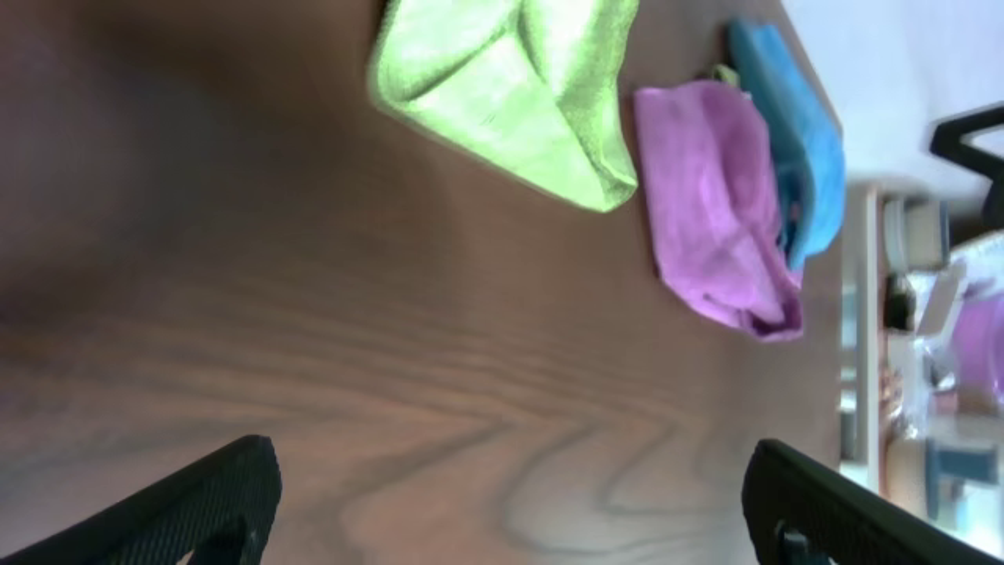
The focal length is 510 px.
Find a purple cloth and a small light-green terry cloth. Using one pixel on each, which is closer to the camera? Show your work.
Purple cloth: pixel (709, 185), depth ~ 42.7 cm
Small light-green terry cloth: pixel (493, 69), depth ~ 23.4 cm
Compare the depths: 23.4 < 42.7
Answer: small light-green terry cloth
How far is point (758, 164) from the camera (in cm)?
44.3
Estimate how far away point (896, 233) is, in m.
1.229
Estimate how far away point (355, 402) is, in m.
0.197
